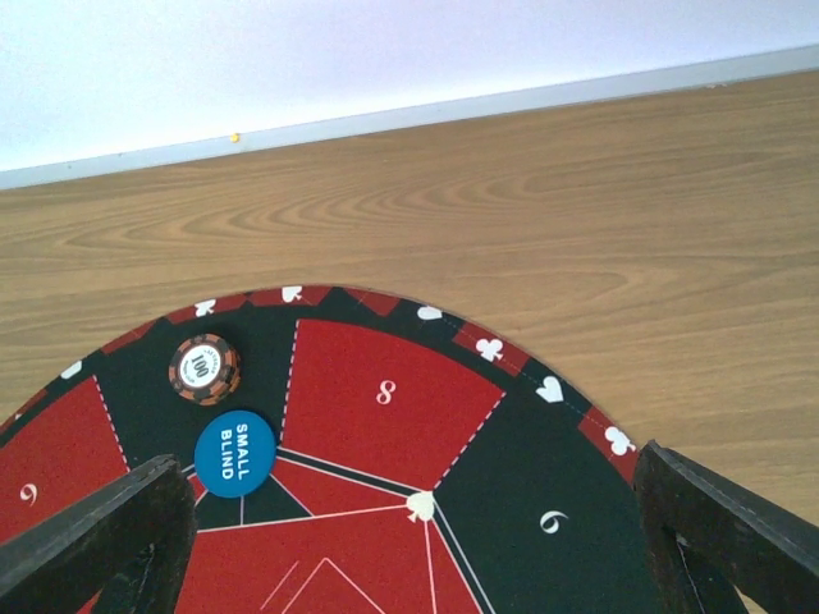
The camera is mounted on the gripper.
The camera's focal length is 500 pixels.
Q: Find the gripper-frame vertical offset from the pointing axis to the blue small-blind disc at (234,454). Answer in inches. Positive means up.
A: -5
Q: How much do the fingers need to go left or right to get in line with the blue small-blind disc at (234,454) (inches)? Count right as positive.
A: -4
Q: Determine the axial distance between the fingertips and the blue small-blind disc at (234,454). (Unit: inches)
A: 6
